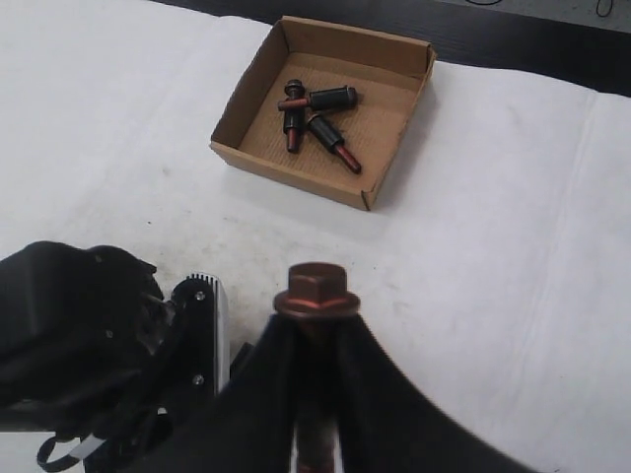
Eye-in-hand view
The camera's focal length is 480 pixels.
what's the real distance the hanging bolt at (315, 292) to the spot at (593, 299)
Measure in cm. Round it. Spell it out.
Thirty-two centimetres.

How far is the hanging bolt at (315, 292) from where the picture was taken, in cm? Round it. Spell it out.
Eleven centimetres.

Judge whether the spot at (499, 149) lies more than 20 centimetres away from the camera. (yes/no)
Yes.

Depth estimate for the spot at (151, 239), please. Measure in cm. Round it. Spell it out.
Forty-six centimetres.

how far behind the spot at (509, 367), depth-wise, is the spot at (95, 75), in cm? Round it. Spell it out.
Twenty-one centimetres.

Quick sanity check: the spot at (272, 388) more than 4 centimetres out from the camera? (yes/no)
Yes.

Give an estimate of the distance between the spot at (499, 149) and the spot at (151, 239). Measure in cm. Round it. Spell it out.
Thirty-two centimetres.

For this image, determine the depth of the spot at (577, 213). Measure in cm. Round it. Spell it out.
Thirty-eight centimetres.

